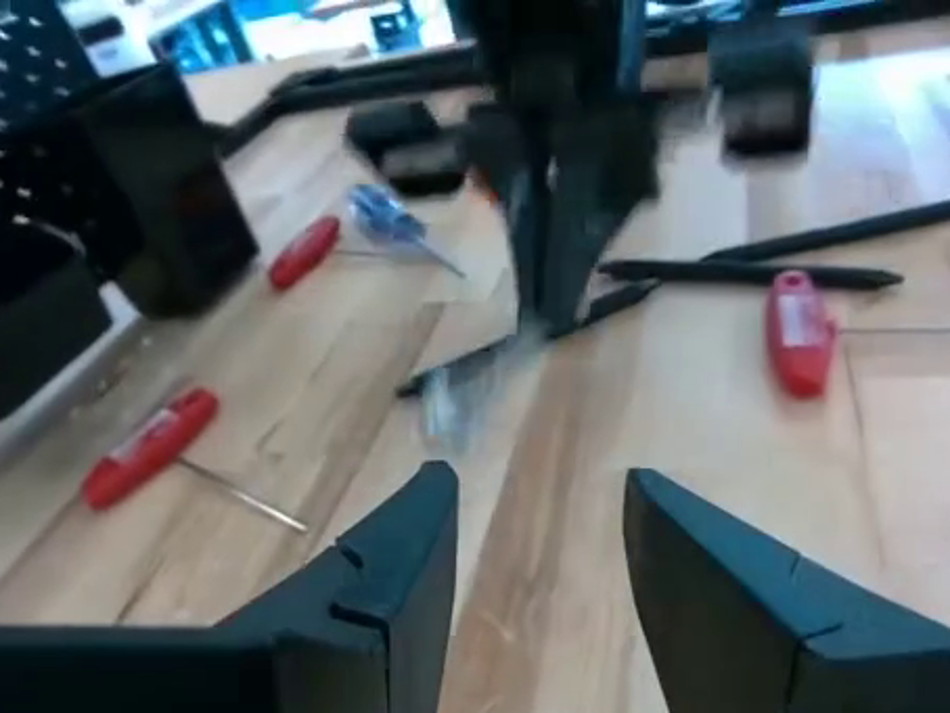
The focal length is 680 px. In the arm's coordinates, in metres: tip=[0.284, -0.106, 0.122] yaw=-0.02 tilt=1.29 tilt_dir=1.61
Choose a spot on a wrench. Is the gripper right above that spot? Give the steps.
Wrench: pixel (455, 398)
Where the gripper would land: below the image
Error right in the image ≈ -0.045 m
Error up in the image ≈ 0.180 m
Image right, in the arm's axes = (cos(yaw), sin(yaw)) = (cos(-0.02), sin(-0.02)) = (1.000, -0.020)
Image up, in the arm's axes = (-sin(yaw), cos(yaw)) = (0.020, 1.000)
Move = error right · image right + error up · image up = -0.045 · (1.000, -0.020) + 0.180 · (0.020, 1.000) = (-0.041, 0.181) m
Target = tip + move = (0.284, -0.106) + (-0.041, 0.181) = (0.243, 0.075) m
Distance to move = √((-0.041)² + 0.181²) = 0.186 m
Lined up (within 0.02 m)? 0.186 ≥ 0.02, so no
